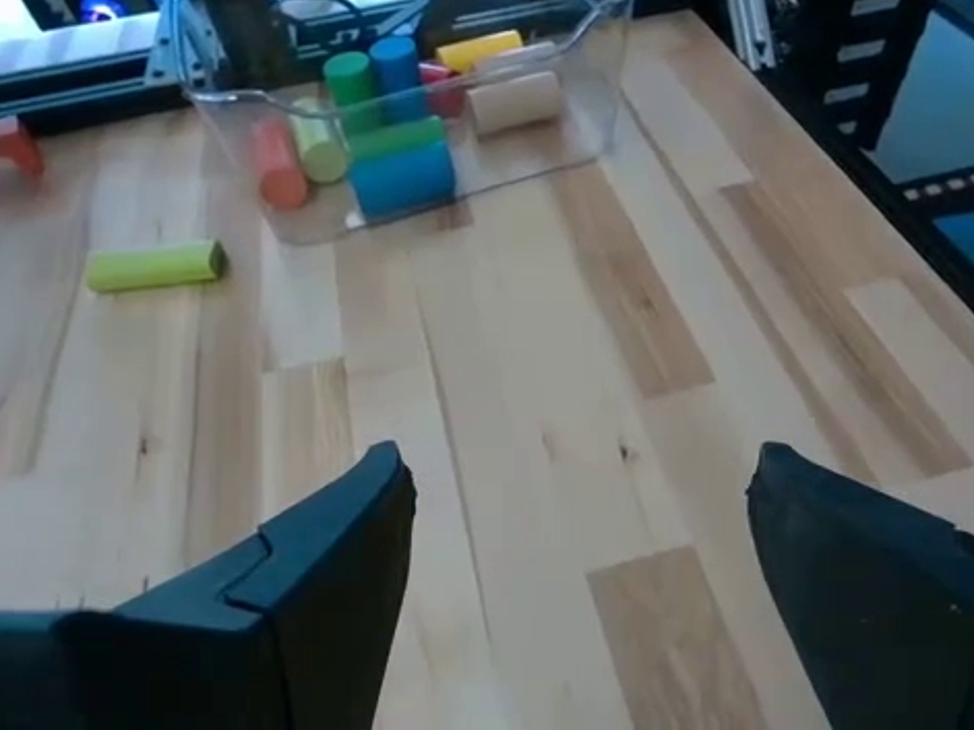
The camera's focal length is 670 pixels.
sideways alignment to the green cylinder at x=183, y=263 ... 0.21 m to the left.
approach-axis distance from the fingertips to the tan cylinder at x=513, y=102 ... 0.35 m.
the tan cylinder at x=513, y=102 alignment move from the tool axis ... 0.01 m to the left and 0.07 m up.
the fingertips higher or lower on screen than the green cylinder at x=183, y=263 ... Lower.
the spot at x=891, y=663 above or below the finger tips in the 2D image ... Below.
